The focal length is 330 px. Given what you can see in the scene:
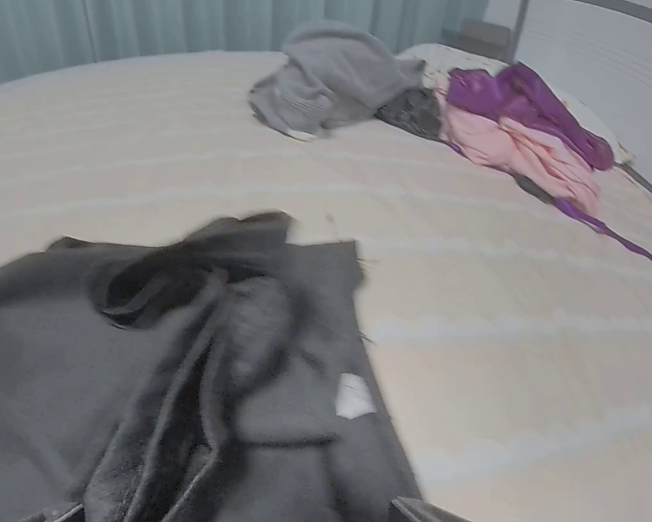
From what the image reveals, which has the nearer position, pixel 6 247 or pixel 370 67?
pixel 6 247

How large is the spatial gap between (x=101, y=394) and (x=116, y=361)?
0.016 metres

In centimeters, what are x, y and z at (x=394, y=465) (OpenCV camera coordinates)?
(3.2, 8.0, 12.1)

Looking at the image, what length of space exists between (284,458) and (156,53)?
1684mm

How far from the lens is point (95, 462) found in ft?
0.265

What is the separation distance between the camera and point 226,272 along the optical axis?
0.163 meters

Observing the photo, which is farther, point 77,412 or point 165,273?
point 165,273

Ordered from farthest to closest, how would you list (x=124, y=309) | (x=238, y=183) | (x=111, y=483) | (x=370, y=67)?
(x=370, y=67) > (x=238, y=183) > (x=124, y=309) > (x=111, y=483)

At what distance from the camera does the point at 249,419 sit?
0.366 ft

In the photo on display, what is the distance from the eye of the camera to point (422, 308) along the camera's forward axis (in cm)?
20.4

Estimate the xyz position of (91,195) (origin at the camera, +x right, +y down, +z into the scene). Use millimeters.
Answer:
(-195, -67, 245)

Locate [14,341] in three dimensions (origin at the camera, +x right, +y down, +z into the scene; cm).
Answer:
(-14.5, 3.1, 10.9)

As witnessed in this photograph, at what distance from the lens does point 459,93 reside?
0.458 meters

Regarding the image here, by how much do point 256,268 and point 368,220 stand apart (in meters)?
0.125

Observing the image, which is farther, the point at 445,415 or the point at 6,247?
the point at 6,247

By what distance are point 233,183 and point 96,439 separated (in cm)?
23.2

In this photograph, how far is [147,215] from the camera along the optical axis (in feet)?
0.748

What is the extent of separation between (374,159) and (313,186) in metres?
0.108

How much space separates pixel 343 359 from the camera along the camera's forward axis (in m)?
0.141

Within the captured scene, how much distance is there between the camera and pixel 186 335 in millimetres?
130

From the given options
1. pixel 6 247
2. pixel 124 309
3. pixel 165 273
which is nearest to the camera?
pixel 124 309

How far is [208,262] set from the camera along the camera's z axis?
16.4 centimetres

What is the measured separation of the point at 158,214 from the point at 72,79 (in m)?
0.892
